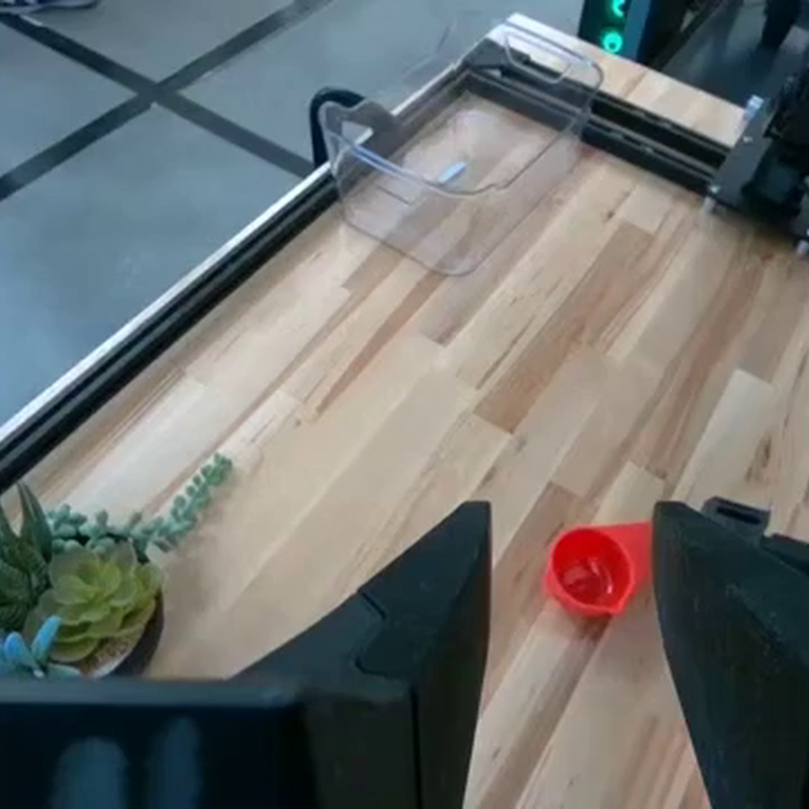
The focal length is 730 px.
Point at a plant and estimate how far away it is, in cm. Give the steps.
Position in the image: (102, 592)
Edges: (74, 662), (117, 544)
Size in pixels = √((117 − 74)² + (662 − 544)²) = 126 px
Physical size ≈ 7.1 cm
Depth = focal length × physical size ÷ size in pixels = 730 × 7.1 ÷ 126 = 41.1 cm
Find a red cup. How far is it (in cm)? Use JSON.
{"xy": [596, 569], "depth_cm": 51.6}
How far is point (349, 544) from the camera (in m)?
0.52
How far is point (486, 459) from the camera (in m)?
0.57
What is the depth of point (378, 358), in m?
0.61
